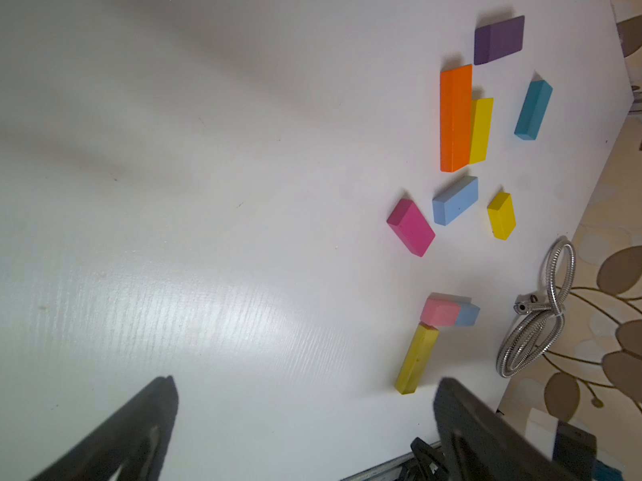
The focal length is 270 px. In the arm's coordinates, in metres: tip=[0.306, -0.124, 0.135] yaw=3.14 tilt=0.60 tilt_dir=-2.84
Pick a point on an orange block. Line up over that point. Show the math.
Orange block: at (455, 79)
Going straight down, the gripper lands at: (214, 271)
Offset right in the image ≈ 0.223 m
Offset up in the image ≈ 0.134 m
Image right, in the arm's axes = (cos(yaw), sin(yaw)) = (cos(3.14), sin(3.14)) = (-1.000, 0.002)
Image up, in the arm's axes = (-sin(yaw), cos(yaw)) = (-0.002, -1.000)
Move = offset right × image right + offset up × image up = 0.223 × (-1.000, 0.002) + 0.134 × (-0.002, -1.000) = (-0.223, -0.134) m
New position = tip + move = (0.306, -0.124) + (-0.223, -0.134) = (0.083, -0.258) m
Length of the move = √((-0.223)² + (-0.134)²) = 0.260 m
Lined up before the move (within 0.02 m)? 0.260 ≥ 0.02, so no
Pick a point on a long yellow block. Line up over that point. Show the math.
Long yellow block: at (425, 334)
Going straight down, the gripper lands at: (214, 271)
Offset right in the image ≈ 0.243 m
Offset up in the image ≈ -0.134 m
Image right, in the arm's axes = (cos(yaw), sin(yaw)) = (cos(3.14), sin(3.14)) = (-1.000, 0.002)
Image up, in the arm's axes = (-sin(yaw), cos(yaw)) = (-0.002, -1.000)
Move = offset right × image right + offset up × image up = 0.243 × (-1.000, 0.002) + (-0.134) × (-0.002, -1.000) = (-0.243, 0.134) m
New position = tip + move = (0.306, -0.124) + (-0.243, 0.134) = (0.063, 0.010) m
Length of the move = √((-0.243)² + 0.134²) = 0.277 m
Lined up before the move (within 0.02 m)? 0.277 ≥ 0.02, so no
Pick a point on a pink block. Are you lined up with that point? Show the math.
Pink block: at (407, 221)
Going straight down, the gripper lands at: (214, 271)
Offset right in the image ≈ 0.181 m
Offset up in the image ≈ 0.014 m
Image right, in the arm's axes = (cos(yaw), sin(yaw)) = (cos(3.14), sin(3.14)) = (-1.000, 0.002)
Image up, in the arm's axes = (-sin(yaw), cos(yaw)) = (-0.002, -1.000)
Move = offset right × image right + offset up × image up = 0.181 × (-1.000, 0.002) + 0.014 × (-0.002, -1.000) = (-0.181, -0.014) m
New position = tip + move = (0.306, -0.124) + (-0.181, -0.014) = (0.125, -0.138) m
Length of the move = √((-0.181)² + (-0.014)²) = 0.182 m
Lined up (within 0.02 m)? 0.182 ≥ 0.02, so no
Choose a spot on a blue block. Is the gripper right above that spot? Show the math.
Blue block: at (538, 94)
Going straight down, the gripper lands at: (214, 271)
Offset right in the image ≈ 0.388 m
Offset up in the image ≈ 0.137 m
Image right, in the arm's axes = (cos(yaw), sin(yaw)) = (cos(3.14), sin(3.14)) = (-1.000, 0.002)
Image up, in the arm's axes = (-sin(yaw), cos(yaw)) = (-0.002, -1.000)
Move = offset right × image right + offset up × image up = 0.388 × (-1.000, 0.002) + 0.137 × (-0.002, -1.000) = (-0.388, -0.136) m
New position = tip + move = (0.306, -0.124) + (-0.388, -0.136) = (-0.082, -0.260) m
Length of the move = √((-0.388)² + (-0.136)²) = 0.411 m
Lined up (within 0.02 m)? 0.411 ≥ 0.02, so no
